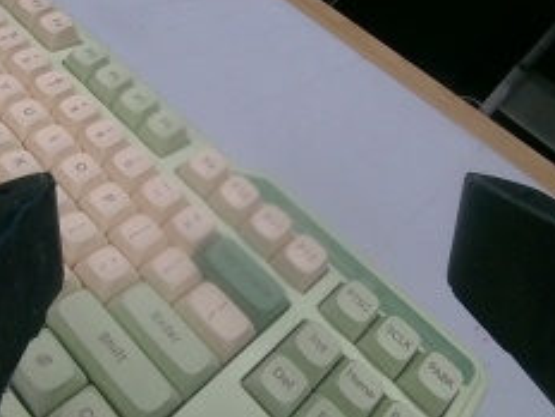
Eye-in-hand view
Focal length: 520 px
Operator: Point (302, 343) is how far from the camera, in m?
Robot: Somewhere near 0.187 m.
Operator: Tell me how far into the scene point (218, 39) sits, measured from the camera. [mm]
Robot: 379 mm, roughly.
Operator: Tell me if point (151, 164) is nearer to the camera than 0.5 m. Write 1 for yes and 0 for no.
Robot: 1
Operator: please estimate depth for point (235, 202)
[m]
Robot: That's 0.216 m.
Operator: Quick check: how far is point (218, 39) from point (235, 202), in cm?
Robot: About 20.6 cm apart.
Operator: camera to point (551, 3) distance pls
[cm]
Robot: I'd estimate 147.1 cm.
